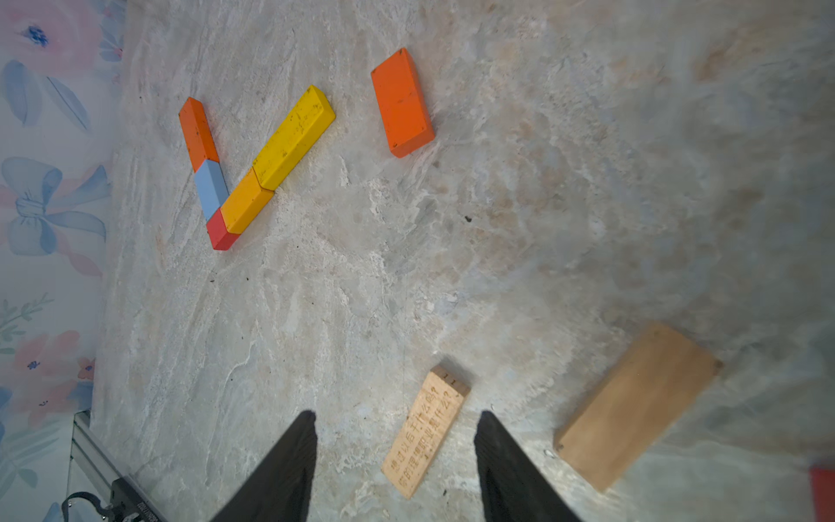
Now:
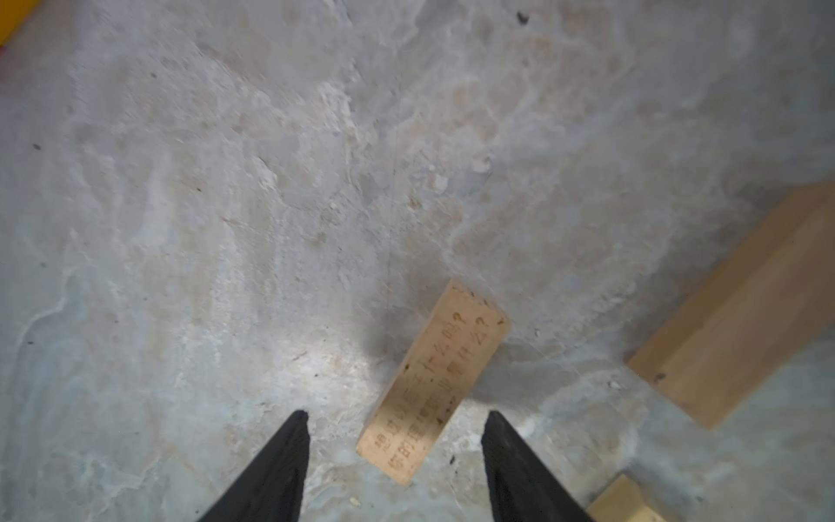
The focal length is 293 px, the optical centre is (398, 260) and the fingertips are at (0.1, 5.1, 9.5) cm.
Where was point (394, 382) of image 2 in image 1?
[402, 427]
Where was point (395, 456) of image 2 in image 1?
[402, 477]
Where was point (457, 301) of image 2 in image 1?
[433, 380]
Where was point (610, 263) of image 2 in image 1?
[534, 364]
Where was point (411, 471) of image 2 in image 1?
[412, 490]
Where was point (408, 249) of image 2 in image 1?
[414, 344]
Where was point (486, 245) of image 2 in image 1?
[457, 345]
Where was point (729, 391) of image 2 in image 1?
[609, 466]
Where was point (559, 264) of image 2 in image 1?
[501, 361]
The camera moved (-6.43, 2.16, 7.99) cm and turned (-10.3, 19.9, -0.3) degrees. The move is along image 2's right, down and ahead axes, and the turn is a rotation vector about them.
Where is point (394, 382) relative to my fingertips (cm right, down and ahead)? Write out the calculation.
Same point in image 1: (402, 427)
Lens distortion: small
Corrected for the turn = (402, 427) rotated by (10.3, -19.9, 0.3) degrees = (300, 370)
Disparity in x = 300 - 394 = -94 px
Pixels from centre = 300 - 398 = -98 px
Depth = (focal length × move right - pixels from centre × move ahead) / disparity = (293 × (-6.43) - (-98) × 7.99) / (-94) = (-1883.99 - (-783.02)) / (-94) = -1100.97 / (-94) = 11.7 cm
Right of the camera ≈ -0.2 cm
Down from the camera ≈ 4.6 cm
From the fingertips = (right, down, depth) - fingertips = (-0.2, 4.6, 11.7) - (0.1, 5.1, 9.5) = (-0.3, -0.5, 2.2) cm
Is that point where the fingertips would close? no
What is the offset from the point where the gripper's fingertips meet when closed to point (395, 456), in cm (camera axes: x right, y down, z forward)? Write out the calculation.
Same point in image 1: (402, 477)
Lens distortion: small
Corrected for the turn = (402, 477) rotated by (10.3, -19.9, 0.3) degrees = (301, 413)
Disparity in x = 301 - 395 = -94 px
Pixels from centre = 301 - 398 = -97 px
Depth = (focal length × move right - pixels from centre × move ahead) / disparity = (293 × (-6.43) - (-97) × 7.99) / (-94) = (-1883.99 - (-775.03)) / (-94) = -1108.96 / (-94) = 11.8 cm
Right of the camera ≈ -0.1 cm
Down from the camera ≈ 7.4 cm
From the fingertips = (right, down, depth) - fingertips = (-0.1, 7.4, 11.8) - (0.1, 5.1, 9.5) = (-0.2, 2.3, 2.3) cm
Is that point where the fingertips would close? no
